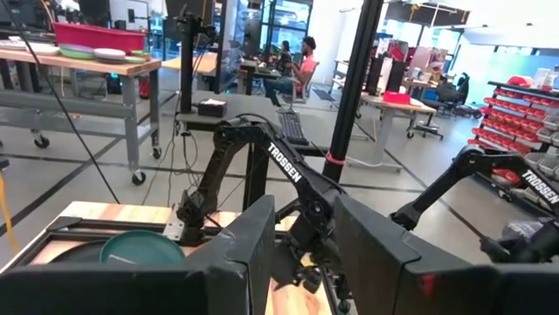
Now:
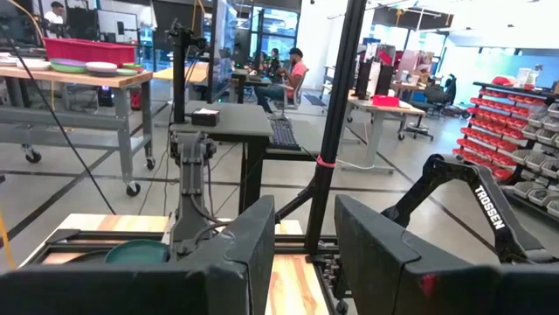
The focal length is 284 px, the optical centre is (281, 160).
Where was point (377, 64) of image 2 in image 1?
[389, 60]
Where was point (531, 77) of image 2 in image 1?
[549, 78]
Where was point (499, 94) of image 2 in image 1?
[514, 95]
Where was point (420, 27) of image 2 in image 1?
[434, 23]
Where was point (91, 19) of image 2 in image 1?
[102, 6]
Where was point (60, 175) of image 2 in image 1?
[68, 161]
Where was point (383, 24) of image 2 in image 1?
[396, 20]
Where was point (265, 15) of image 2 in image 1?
[277, 6]
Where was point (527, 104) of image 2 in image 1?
[544, 106]
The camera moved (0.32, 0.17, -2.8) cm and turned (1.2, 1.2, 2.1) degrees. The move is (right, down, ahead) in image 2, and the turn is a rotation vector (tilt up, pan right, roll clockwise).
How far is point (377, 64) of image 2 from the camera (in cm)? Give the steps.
Same point in image 1: (389, 60)
Lens distortion: small
Corrected for the turn = (389, 60) rotated by (-1.2, -1.2, -2.1) degrees = (378, 64)
Disparity in x = 378 - 377 = 1 px, too small to triangulate
Depth by eye: about 351.9 cm
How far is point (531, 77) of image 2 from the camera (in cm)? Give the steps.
Same point in image 1: (549, 78)
Lens distortion: small
Corrected for the turn = (549, 78) rotated by (-1.2, -1.2, -2.1) degrees = (533, 77)
Disparity in x = 533 - 531 = 2 px, too small to triangulate
Depth by eye: about 381.6 cm
